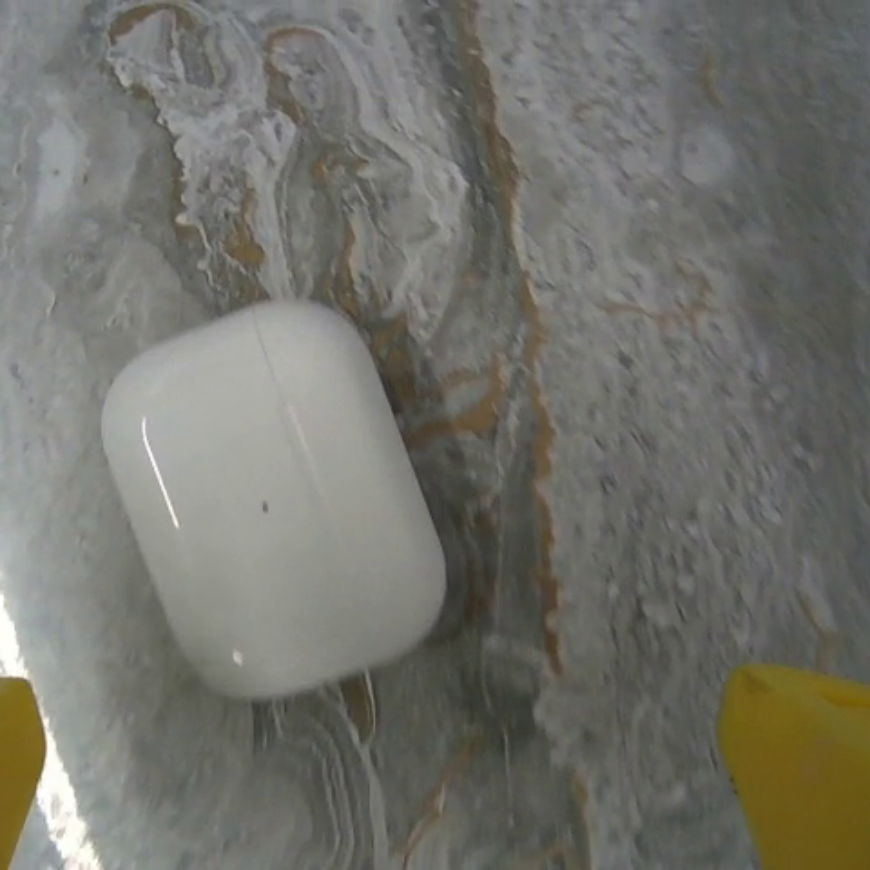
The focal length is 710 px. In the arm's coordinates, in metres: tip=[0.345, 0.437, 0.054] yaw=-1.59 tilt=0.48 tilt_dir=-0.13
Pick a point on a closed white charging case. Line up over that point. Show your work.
Closed white charging case: pixel (274, 495)
Spot straight below the gripper: (374, 671)
Gap right in the picture ≈ -0.015 m
Gap up in the picture ≈ 0.027 m
Picture right, in the arm's axes = (cos(yaw), sin(yaw)) = (cos(-1.59), sin(-1.59)) = (-0.019, -1.000)
Picture up, in the arm's axes = (-sin(yaw), cos(yaw)) = (1.000, -0.019)
Move = gap right · picture right + gap up · picture up = -0.015 · (-0.019, -1.000) + 0.027 · (1.000, -0.019) = (0.027, 0.014) m
New position = tip + move = (0.345, 0.437) + (0.027, 0.014) = (0.372, 0.451) m
Length of the move = √(0.027² + 0.014²) = 0.030 m
Lined up already (within 0.02 m)? 0.030 ≥ 0.02, so no
